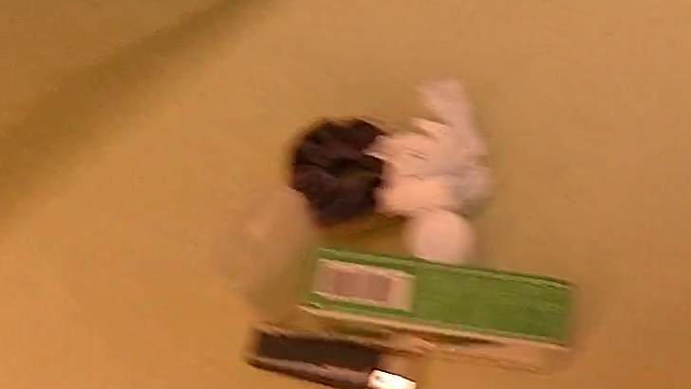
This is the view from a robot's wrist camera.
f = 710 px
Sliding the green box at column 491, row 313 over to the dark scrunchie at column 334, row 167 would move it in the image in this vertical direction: up.
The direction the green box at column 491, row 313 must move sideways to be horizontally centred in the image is left.
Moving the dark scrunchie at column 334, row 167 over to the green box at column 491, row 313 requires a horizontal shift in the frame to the right.
